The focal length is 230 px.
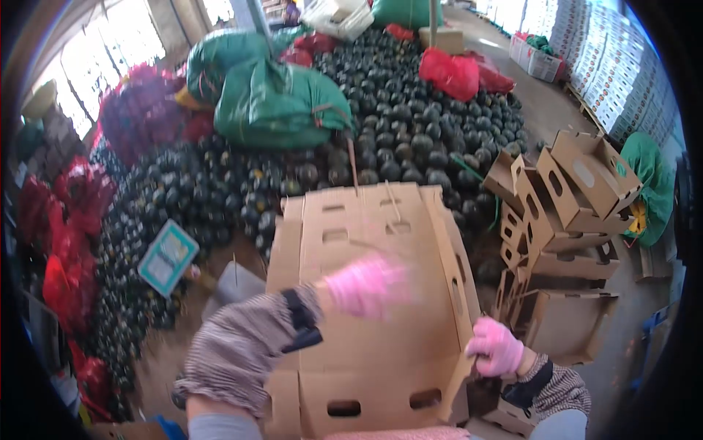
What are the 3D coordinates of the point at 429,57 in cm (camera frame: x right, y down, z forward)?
(56.3, -105.9, 124.6)

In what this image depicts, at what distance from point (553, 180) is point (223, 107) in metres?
1.39

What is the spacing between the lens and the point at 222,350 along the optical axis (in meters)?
0.18

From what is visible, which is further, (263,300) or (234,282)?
(234,282)

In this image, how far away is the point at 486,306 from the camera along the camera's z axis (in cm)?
67.1

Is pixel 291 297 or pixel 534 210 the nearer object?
pixel 291 297

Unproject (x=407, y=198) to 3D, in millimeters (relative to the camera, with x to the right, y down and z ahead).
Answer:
(142, -25, 538)

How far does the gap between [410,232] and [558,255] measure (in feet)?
1.24

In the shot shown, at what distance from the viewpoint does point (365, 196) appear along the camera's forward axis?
0.55 m

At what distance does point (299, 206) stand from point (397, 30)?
7.348 feet

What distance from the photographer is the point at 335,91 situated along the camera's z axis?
1105 mm

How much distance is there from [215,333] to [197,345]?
0.04 metres

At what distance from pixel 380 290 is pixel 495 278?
627mm

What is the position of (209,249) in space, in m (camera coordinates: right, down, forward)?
(-0.677, 0.195, 0.921)

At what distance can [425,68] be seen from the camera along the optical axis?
4.115 feet

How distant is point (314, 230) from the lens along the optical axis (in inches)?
20.14

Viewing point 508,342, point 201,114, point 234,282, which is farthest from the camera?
point 201,114

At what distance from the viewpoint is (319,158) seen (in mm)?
1049

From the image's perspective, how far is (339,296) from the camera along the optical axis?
323 millimetres

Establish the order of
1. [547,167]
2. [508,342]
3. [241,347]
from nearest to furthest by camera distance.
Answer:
1. [241,347]
2. [508,342]
3. [547,167]

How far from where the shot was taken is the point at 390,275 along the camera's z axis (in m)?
0.36

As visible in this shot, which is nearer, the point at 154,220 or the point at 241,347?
the point at 241,347

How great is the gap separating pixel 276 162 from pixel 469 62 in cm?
145.9
